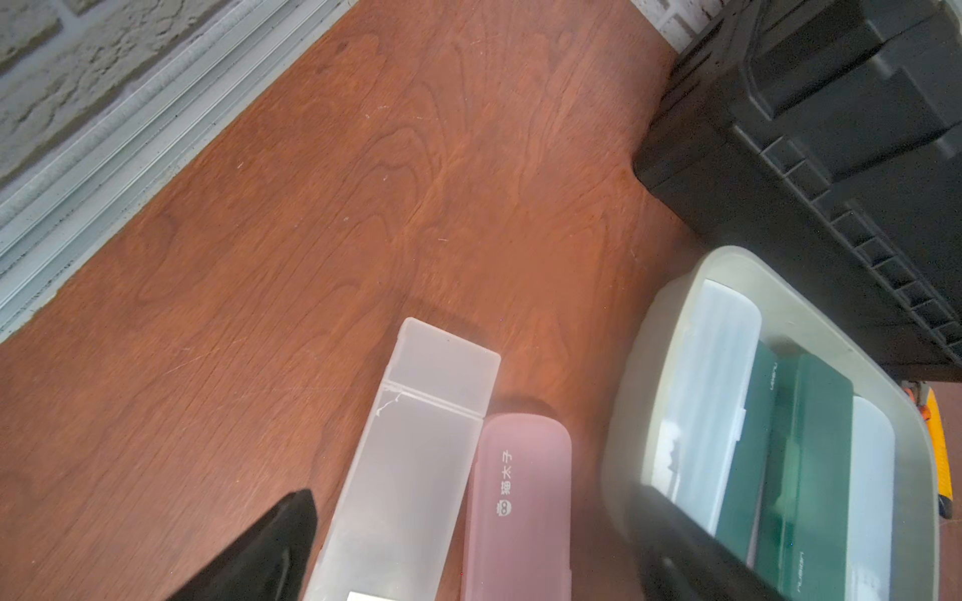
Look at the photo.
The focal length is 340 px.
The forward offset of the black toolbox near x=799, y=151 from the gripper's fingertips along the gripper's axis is 21 centimeters.
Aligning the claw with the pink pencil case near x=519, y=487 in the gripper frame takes 3 centimeters right and 12 centimeters down.
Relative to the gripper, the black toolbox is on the right.
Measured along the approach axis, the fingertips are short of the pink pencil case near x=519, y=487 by 9 centimeters.
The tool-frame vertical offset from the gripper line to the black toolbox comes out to 7 centimeters up.
